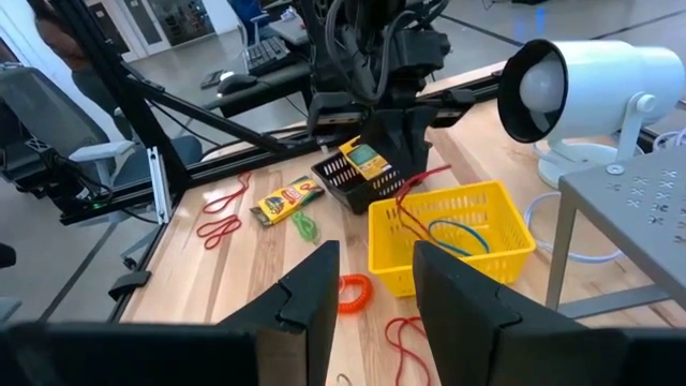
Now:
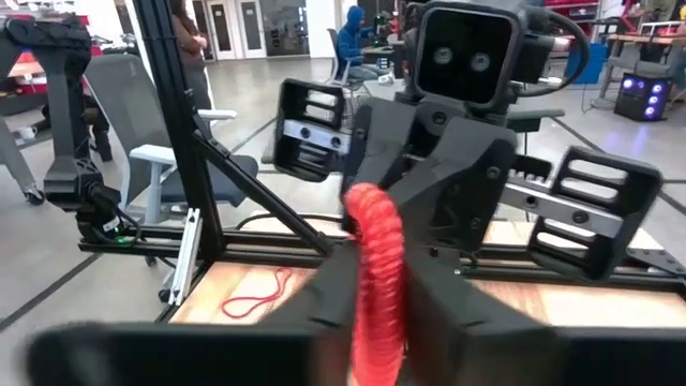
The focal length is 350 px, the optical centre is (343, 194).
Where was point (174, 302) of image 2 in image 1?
[163, 222]
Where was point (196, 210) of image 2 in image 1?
[154, 149]
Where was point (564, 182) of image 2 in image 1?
moved
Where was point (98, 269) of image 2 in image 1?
[82, 292]
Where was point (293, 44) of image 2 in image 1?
[194, 26]
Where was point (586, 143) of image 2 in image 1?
[494, 36]
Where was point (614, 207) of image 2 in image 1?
moved
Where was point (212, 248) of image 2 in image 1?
[180, 180]
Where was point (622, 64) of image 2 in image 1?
out of view
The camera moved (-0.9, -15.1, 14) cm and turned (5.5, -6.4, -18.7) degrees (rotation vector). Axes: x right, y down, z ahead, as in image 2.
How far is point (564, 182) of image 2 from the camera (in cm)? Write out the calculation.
In image 1: it moved, so can't triangulate
Estimated depth ≈ 16.1 cm
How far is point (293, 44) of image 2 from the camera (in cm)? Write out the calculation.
In image 1: (194, 26)
Lens distortion: small
Corrected for the turn = (194, 26) rotated by (-5.5, 6.4, 18.7) degrees = (294, 40)
Disparity in y = 40 - 44 = -4 px, too small to triangulate
Estimated depth ≈ 530.3 cm
